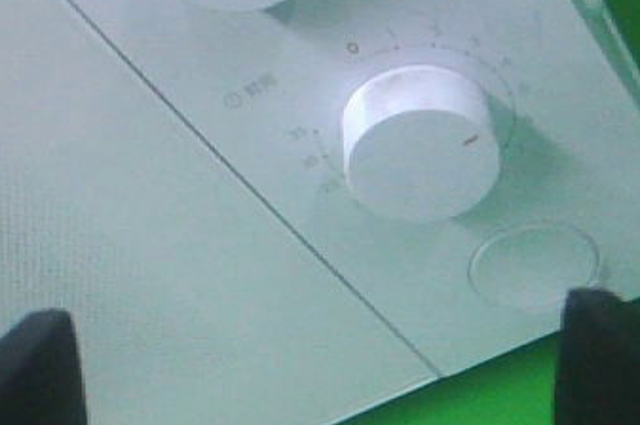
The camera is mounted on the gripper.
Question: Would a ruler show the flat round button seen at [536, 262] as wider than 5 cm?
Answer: No.

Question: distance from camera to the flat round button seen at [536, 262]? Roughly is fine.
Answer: Roughly 26 cm.

